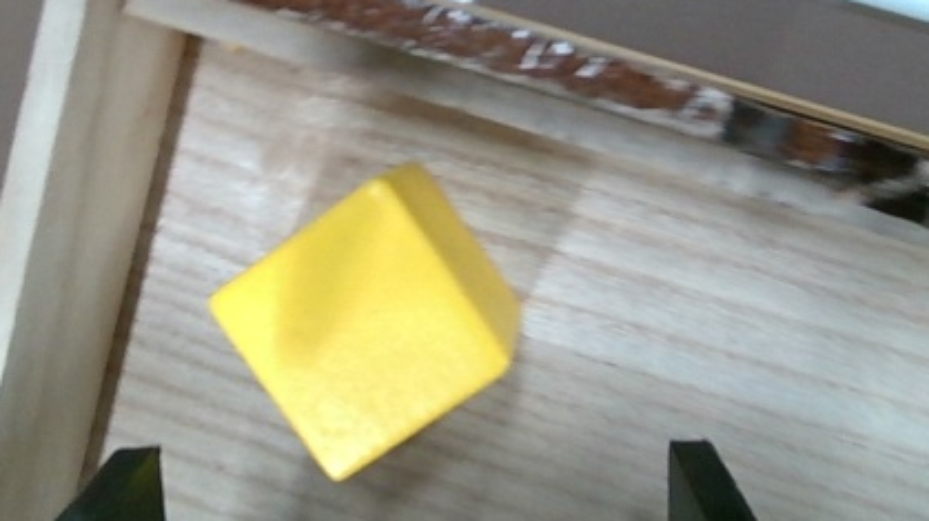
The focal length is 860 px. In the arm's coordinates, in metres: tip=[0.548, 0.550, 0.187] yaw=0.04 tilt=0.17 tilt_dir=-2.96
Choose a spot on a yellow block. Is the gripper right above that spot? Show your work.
Yellow block: pixel (375, 320)
Spot straight below the gripper: (432, 424)
Error right in the picture ≈ -0.011 m
Error up in the picture ≈ 0.021 m
Picture right, in the arm's axes = (cos(yaw), sin(yaw)) = (cos(0.04), sin(0.04)) = (0.999, 0.040)
Picture up, in the arm's axes = (-sin(yaw), cos(yaw)) = (-0.040, 0.999)
Move = error right * picture right + error up * picture up = -0.011 * (0.999, 0.040) + 0.021 * (-0.040, 0.999) = (-0.012, 0.021) m
New position = tip + move = (0.548, 0.550) + (-0.012, 0.021) = (0.536, 0.571) m
Distance to move = sqrt((-0.012)^2 + 0.021^2) = 0.024 m
Lined up (within 0.02 m)? 0.024 >= 0.02, so no
